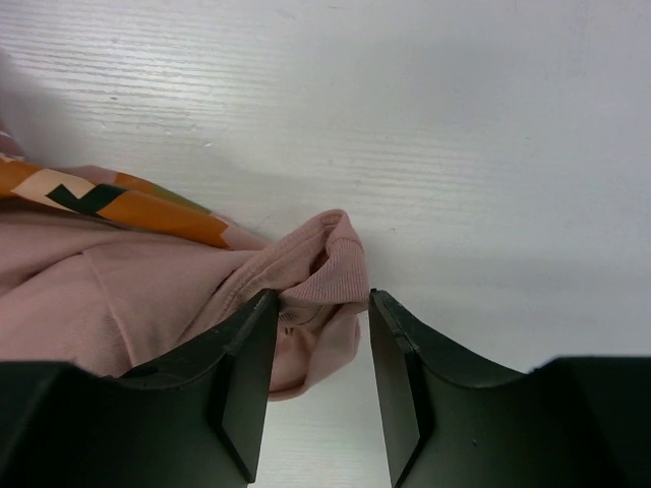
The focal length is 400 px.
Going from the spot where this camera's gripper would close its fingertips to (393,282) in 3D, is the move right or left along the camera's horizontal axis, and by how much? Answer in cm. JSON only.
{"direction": "right", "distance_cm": 3.7}

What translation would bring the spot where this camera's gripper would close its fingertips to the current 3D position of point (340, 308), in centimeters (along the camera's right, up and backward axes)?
(0.7, -0.6, -1.5)

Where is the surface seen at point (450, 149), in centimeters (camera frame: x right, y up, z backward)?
(6.4, 4.6, -20.0)

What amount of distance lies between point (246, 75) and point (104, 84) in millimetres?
66

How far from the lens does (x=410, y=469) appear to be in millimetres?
77

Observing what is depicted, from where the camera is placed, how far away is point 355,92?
19.3 centimetres

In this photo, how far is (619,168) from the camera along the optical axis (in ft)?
0.679

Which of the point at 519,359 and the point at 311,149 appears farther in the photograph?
the point at 519,359

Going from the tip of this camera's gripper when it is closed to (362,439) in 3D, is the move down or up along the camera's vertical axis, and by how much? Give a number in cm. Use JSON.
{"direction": "down", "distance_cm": 8.8}

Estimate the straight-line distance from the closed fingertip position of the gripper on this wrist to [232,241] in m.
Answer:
0.056

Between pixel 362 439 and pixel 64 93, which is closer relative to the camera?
pixel 64 93

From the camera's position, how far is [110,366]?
0.134 m

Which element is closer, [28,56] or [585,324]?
[28,56]

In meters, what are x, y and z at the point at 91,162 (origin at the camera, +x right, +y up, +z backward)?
(-0.110, 0.038, -0.190)

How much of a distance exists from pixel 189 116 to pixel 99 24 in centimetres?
5.7

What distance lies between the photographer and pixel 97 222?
163 millimetres

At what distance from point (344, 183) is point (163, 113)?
3.64 inches

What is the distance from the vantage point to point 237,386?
83mm

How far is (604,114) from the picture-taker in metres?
0.202

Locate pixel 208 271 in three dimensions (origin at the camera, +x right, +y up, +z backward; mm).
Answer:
(-45, -12, -158)

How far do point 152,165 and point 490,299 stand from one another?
0.186 meters

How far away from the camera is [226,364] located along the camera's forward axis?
79 mm

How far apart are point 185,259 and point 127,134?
0.247ft

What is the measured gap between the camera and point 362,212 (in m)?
0.202

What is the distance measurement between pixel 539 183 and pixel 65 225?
0.729ft
